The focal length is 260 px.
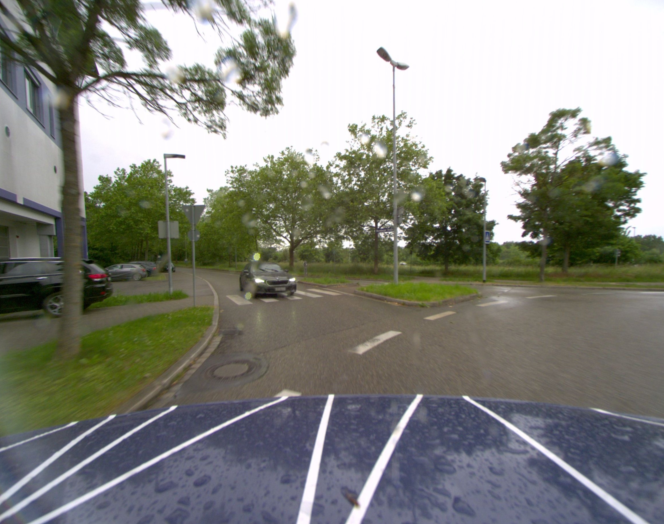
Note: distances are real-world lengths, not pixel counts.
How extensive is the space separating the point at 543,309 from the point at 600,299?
3953 mm

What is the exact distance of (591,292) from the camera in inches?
474

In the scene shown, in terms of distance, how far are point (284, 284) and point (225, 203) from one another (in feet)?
84.1

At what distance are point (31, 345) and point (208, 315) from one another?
11.1ft

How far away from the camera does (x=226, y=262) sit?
58759 mm

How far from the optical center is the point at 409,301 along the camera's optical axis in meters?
8.66

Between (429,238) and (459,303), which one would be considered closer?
(459,303)

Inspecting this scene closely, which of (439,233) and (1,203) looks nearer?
(1,203)

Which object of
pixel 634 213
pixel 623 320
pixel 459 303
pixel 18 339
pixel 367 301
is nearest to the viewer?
pixel 18 339

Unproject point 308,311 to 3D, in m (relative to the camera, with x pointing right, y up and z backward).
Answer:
(-0.75, -1.59, -8.37)

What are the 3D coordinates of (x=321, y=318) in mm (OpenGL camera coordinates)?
(-318, -1607, -7422)

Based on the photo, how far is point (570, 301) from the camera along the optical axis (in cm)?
957

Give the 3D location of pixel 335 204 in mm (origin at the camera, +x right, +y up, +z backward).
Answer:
(228, 4234, -19500)

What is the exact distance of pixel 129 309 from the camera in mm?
9318

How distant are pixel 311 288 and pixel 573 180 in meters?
16.4

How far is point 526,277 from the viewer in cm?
2037

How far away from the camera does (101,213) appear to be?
2779 centimetres

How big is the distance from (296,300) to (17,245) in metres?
21.7

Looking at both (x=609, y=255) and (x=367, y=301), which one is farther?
(x=609, y=255)

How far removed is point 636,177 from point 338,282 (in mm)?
19100

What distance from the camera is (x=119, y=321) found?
23.6ft

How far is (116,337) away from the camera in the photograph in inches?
213

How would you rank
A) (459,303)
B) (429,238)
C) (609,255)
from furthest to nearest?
(609,255) > (429,238) > (459,303)
